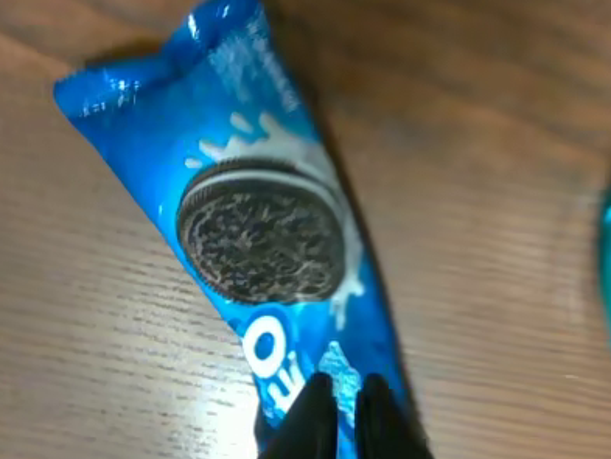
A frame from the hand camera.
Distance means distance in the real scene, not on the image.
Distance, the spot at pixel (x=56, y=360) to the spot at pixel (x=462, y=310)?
0.138 m.

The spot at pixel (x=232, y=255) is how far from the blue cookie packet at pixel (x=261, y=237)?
0.011 m.

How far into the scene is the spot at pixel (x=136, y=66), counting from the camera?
0.151 m.

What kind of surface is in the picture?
It is a brown surface with a wood grain look.

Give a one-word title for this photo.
Packet

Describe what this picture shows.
A blue packet with a dark sandwich cookie printed on it lies on a brown wood-grain surface, with dark gripper tips at the bottom edge and a bit of a teal object at the right edge.

